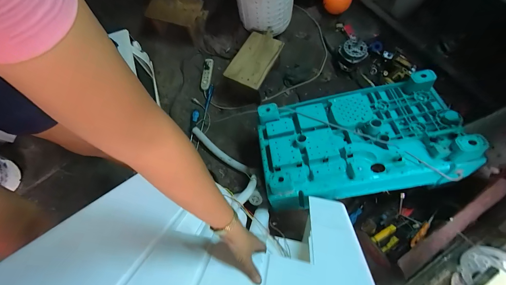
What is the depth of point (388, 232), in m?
0.827
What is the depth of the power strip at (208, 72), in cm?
122.6
